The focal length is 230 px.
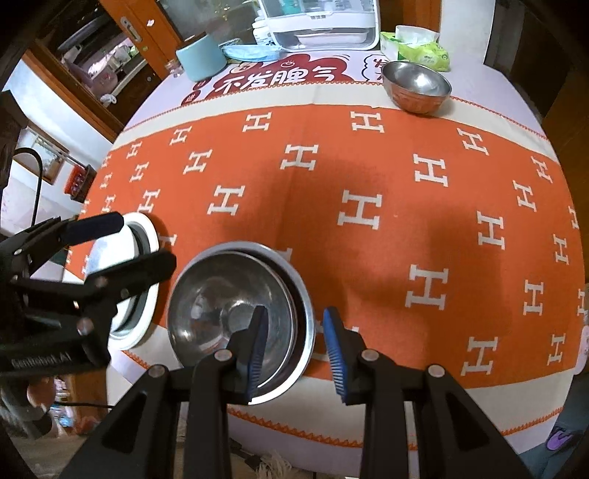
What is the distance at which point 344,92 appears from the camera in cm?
30.3

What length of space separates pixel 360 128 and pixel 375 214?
0.140m

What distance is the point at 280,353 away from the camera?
0.162m

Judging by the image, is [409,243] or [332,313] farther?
[409,243]

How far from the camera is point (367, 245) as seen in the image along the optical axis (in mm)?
230

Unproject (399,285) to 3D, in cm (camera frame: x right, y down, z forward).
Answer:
(10.6, 3.3, 21.1)

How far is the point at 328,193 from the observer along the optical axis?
0.841ft

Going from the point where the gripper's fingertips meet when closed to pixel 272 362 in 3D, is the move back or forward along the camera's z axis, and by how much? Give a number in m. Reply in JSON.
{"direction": "forward", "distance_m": 0.033}

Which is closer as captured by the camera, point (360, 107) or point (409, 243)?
point (409, 243)

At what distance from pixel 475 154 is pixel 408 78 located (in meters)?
0.158

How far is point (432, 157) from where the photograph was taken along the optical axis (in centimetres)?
24.0

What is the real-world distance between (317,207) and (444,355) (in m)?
0.218

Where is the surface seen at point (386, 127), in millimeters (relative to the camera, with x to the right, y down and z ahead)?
(131, -180, 267)

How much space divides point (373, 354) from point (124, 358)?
38.3 centimetres

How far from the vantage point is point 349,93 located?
0.301 metres

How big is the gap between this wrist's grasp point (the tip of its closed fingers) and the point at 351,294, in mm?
106

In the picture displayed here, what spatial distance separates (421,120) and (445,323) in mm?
287

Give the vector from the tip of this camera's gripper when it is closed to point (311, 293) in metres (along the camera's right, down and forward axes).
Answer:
(0.016, 0.005, 0.100)

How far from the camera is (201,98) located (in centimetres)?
39.8

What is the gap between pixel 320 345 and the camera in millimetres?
212

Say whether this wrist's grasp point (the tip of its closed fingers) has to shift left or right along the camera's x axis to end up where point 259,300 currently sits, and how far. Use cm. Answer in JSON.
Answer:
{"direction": "left", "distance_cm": 3.0}

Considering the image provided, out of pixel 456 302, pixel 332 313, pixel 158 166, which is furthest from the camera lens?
pixel 158 166

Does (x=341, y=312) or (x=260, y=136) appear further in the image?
(x=260, y=136)

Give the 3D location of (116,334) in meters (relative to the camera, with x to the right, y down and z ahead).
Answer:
(-0.286, 0.128, 0.257)

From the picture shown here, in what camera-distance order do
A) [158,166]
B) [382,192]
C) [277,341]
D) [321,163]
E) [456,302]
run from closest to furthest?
[277,341]
[456,302]
[382,192]
[321,163]
[158,166]

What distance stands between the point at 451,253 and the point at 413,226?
0.054m

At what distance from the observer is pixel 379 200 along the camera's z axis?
0.240 meters
